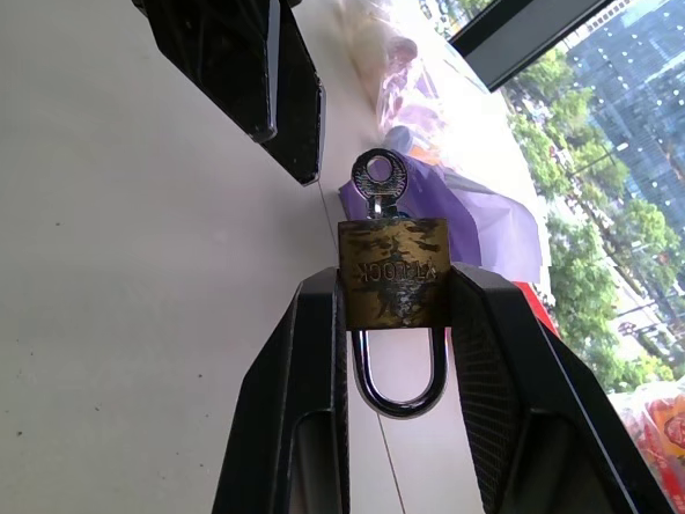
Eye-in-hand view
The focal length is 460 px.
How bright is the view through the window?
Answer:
very bright, partly overexposed
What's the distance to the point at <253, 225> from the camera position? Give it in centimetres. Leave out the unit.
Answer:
28
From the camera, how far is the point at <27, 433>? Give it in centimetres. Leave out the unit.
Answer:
15
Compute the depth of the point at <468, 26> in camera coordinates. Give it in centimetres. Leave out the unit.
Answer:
84
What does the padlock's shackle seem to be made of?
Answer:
shiny metal
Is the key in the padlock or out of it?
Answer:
in the padlock
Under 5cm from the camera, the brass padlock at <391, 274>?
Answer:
no
